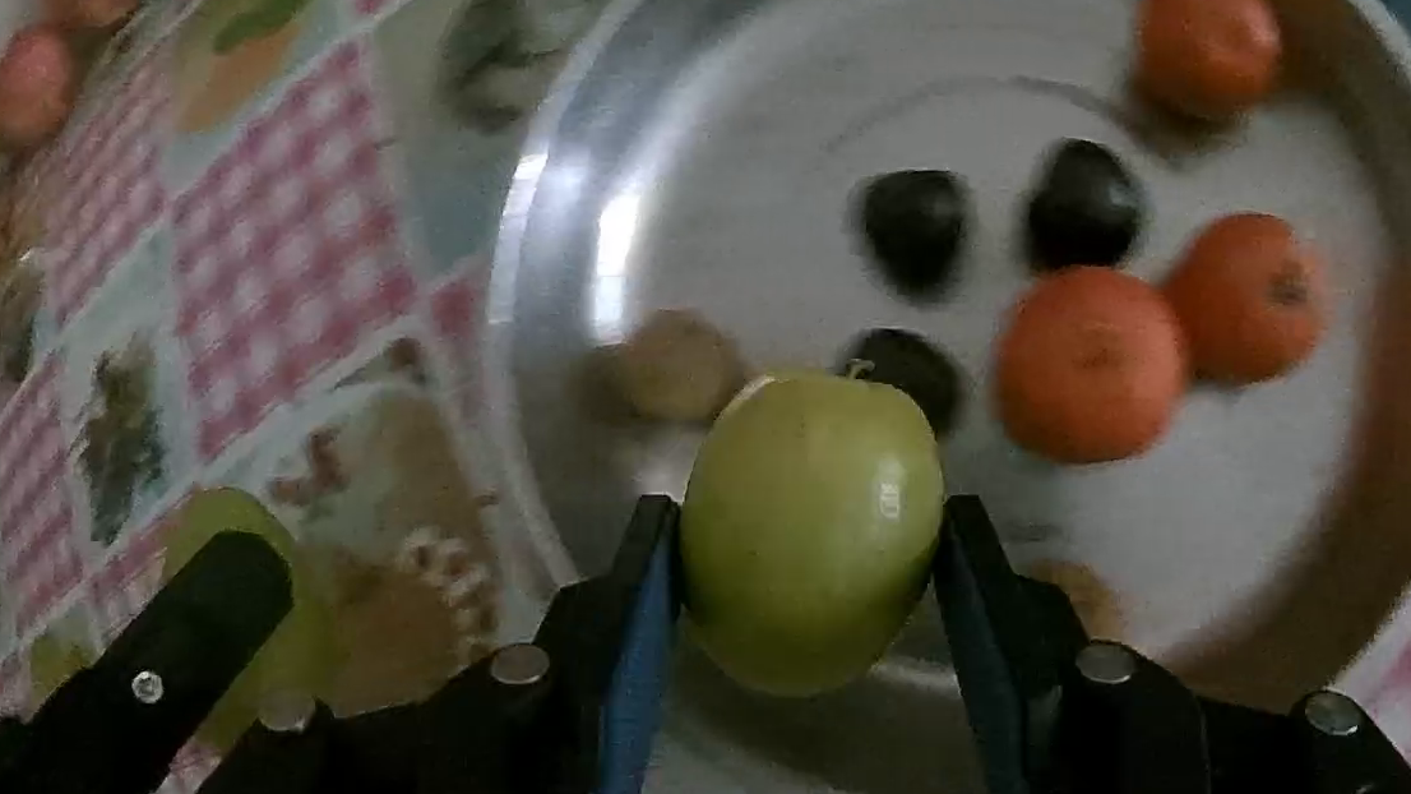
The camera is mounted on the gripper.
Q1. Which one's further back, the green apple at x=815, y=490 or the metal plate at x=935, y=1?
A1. the metal plate

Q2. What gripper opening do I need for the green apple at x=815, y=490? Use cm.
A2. about 3.5 centimeters

